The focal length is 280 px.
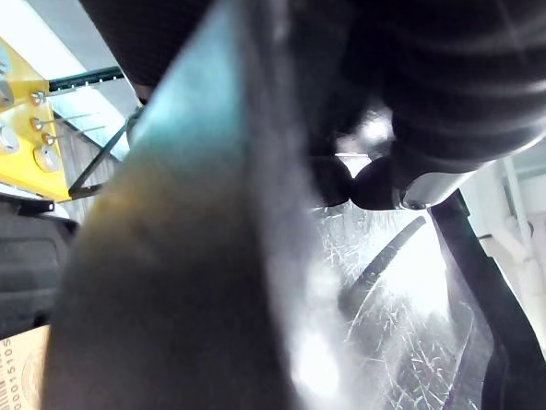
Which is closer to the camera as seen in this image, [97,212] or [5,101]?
[97,212]

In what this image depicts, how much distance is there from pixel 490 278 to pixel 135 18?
0.128 m

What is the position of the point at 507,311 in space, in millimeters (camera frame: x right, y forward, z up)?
(80, 89, -36)

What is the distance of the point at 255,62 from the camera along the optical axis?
0.062 meters

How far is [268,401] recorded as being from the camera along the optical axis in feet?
0.202

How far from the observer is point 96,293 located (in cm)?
5.9

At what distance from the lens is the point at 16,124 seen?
34.08 inches

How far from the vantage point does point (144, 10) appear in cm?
6.2

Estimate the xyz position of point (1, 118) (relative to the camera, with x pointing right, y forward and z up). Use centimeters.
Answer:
(-77.2, 81.8, 24.4)

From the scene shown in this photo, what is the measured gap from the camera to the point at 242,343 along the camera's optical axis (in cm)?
6.2

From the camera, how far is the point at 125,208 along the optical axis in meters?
0.067

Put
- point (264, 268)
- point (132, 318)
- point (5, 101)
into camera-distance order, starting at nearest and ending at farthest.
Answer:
1. point (132, 318)
2. point (264, 268)
3. point (5, 101)

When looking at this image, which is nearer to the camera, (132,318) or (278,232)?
(132,318)

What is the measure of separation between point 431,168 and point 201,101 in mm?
67

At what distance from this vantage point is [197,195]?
71 mm

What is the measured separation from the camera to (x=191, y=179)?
0.071 meters

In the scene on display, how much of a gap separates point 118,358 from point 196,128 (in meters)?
0.072

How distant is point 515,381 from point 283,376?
0.069 meters

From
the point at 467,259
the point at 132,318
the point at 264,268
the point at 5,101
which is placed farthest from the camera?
the point at 5,101

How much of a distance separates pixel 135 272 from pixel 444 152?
8.5 cm

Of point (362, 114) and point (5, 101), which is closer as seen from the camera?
point (362, 114)

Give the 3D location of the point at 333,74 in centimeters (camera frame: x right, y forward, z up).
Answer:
(1.4, 6.4, 2.9)

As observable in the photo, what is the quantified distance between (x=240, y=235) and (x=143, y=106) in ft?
0.154
